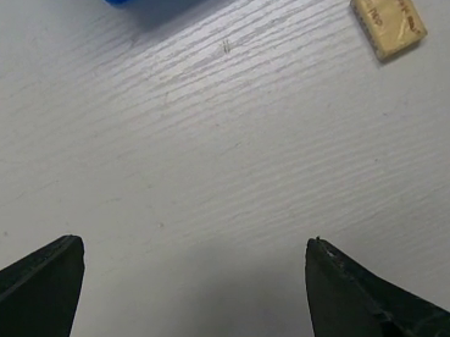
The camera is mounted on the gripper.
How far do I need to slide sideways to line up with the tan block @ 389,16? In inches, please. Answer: 3.5 right
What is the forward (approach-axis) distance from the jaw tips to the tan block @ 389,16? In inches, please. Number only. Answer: 4.8
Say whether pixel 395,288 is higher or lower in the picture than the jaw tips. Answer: lower
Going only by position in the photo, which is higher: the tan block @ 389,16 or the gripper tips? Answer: the tan block @ 389,16
